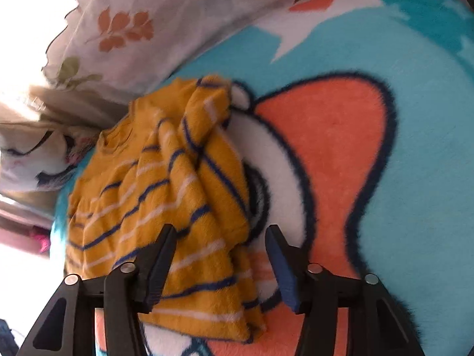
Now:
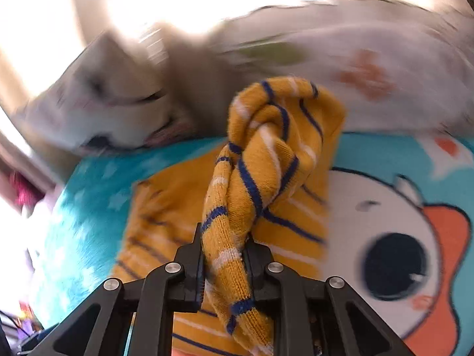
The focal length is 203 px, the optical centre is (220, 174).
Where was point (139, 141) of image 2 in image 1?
[62, 166]
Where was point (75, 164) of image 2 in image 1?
[55, 198]
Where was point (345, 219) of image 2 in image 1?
hidden
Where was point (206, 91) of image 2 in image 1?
[80, 108]
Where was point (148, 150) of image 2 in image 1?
[76, 167]
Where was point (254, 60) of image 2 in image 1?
[68, 80]
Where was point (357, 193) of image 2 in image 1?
hidden
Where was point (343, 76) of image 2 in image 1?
[108, 44]
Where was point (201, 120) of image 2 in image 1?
[97, 127]
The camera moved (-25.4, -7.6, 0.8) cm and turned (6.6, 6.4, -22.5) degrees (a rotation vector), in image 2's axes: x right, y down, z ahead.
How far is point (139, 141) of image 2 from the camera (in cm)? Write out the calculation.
Same point in image 1: (62, 166)
Lens distortion: too large to triangulate
Depth by eye ≈ 35.4 cm
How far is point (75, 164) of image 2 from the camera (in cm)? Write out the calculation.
Same point in image 1: (55, 198)
Lens distortion: too large to triangulate
Depth by eye ≈ 52.5 cm
